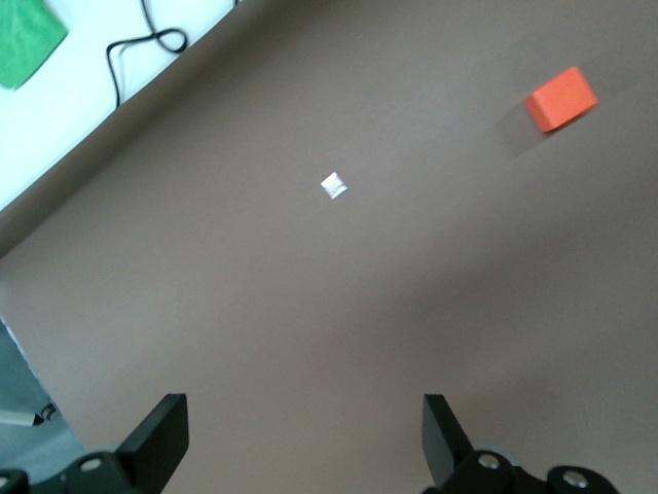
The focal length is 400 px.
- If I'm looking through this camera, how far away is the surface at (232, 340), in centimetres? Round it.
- Approx. 64 centimetres.
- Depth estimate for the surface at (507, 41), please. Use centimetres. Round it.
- Approx. 48 centimetres.
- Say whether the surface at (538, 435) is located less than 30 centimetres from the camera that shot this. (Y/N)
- N.
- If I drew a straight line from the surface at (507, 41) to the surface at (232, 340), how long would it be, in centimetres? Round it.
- Approx. 57 centimetres.
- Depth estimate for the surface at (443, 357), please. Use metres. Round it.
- Approx. 0.56 metres.
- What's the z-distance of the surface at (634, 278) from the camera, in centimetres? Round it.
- Approx. 49 centimetres.
